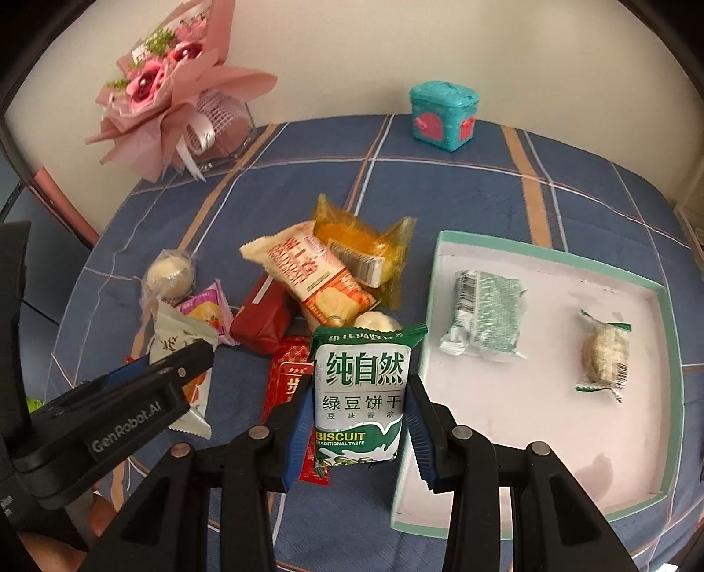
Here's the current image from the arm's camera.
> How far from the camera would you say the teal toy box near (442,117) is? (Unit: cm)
The camera is 26.2 cm from the teal toy box near (442,117).
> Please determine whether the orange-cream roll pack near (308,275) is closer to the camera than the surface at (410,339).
No.
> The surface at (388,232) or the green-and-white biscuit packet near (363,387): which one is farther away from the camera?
The surface at (388,232) is further.
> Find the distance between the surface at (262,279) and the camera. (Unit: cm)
The depth is 22.8 cm.
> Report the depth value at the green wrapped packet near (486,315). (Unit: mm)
It's about 176 mm away.
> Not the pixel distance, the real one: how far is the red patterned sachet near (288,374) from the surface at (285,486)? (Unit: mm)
~140 mm
